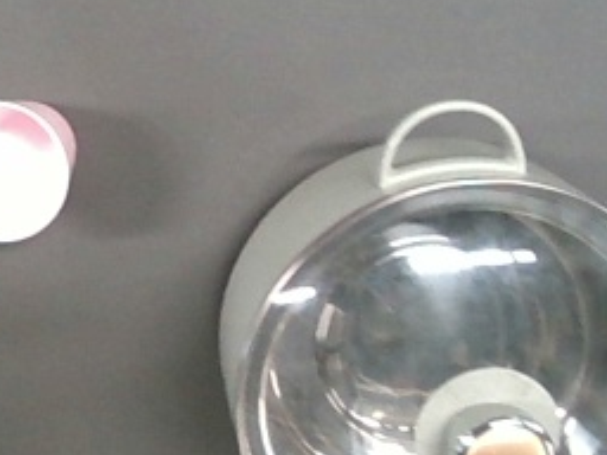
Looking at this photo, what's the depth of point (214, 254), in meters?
Close to 0.587 m.
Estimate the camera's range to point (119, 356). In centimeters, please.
Close to 59.4 cm.
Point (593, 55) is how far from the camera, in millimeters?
The depth is 591 mm.
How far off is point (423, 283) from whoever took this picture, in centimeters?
Looks like 58.6 cm.
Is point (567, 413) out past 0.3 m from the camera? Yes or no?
Yes
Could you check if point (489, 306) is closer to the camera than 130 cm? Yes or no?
Yes
